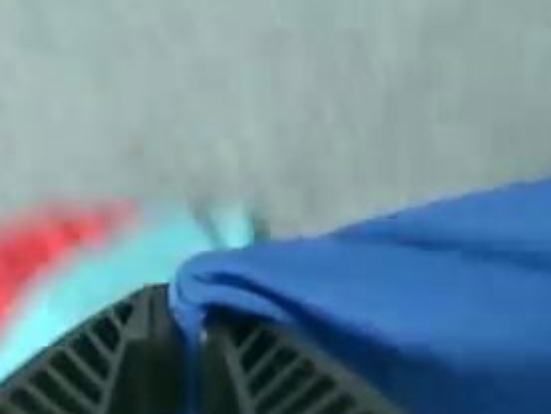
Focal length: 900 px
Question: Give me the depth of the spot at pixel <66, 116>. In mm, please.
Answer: 408 millimetres.

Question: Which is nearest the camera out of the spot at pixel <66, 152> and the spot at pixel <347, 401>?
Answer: The spot at pixel <347, 401>.

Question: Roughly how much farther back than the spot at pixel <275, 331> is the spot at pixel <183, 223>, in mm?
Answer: 215 millimetres.

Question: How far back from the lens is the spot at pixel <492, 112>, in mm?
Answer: 357 millimetres.

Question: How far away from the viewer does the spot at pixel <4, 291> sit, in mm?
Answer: 333 millimetres.

